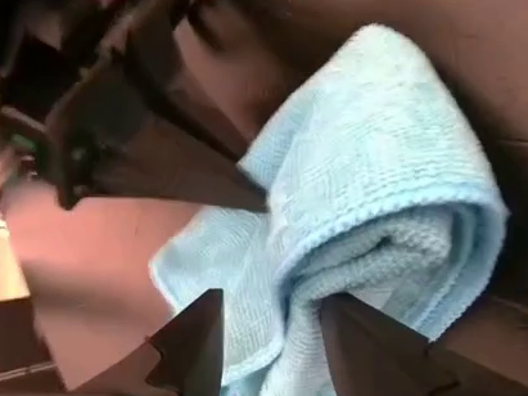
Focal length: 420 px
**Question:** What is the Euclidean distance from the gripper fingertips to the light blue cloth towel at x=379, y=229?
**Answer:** 1.3in.

